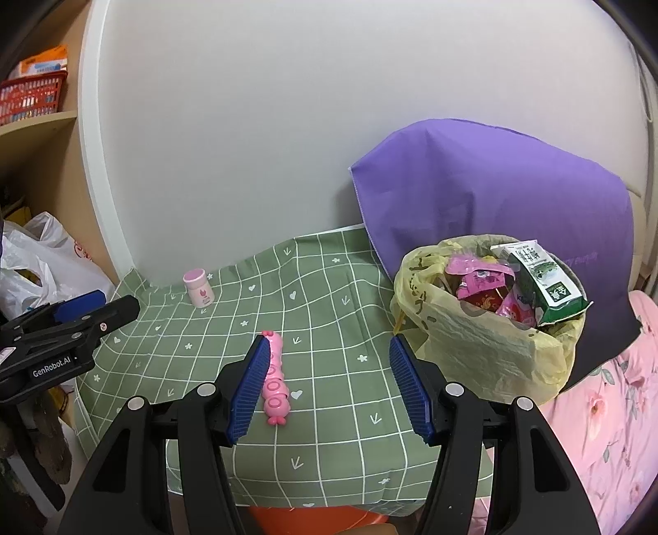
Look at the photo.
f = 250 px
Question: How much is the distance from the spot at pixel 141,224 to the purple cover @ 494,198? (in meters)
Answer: Approx. 0.681 meters.

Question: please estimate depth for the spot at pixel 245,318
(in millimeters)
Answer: Approx. 418 millimeters.

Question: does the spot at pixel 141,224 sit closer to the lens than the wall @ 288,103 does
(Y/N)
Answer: N.

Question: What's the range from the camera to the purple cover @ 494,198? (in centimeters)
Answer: Approx. 33.8 centimeters.

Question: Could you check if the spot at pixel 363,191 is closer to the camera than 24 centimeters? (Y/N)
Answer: N.

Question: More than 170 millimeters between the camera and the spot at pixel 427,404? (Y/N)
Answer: N.

